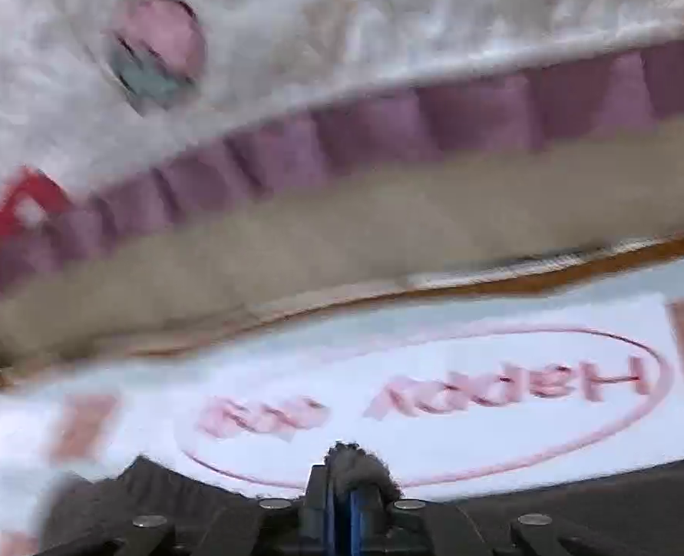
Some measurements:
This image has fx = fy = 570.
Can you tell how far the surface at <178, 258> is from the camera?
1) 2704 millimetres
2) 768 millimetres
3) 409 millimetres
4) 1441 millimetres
3)
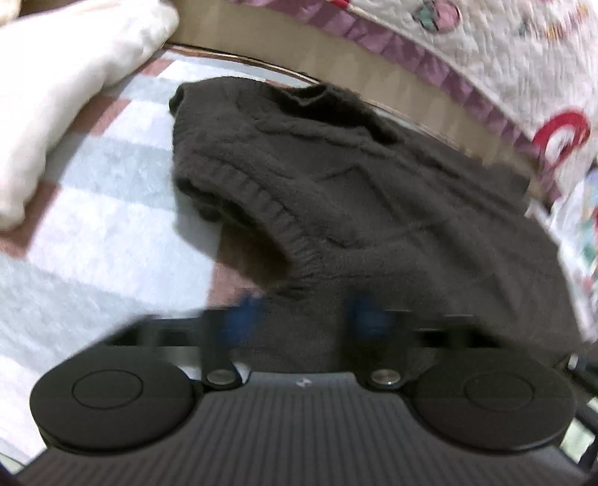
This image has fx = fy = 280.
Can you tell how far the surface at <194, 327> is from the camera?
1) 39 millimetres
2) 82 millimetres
2)
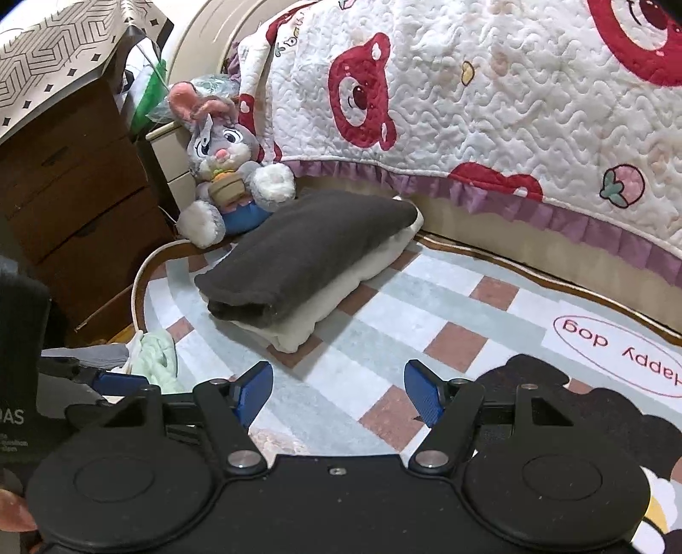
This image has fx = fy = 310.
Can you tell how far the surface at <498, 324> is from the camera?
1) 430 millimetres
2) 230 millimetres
1)
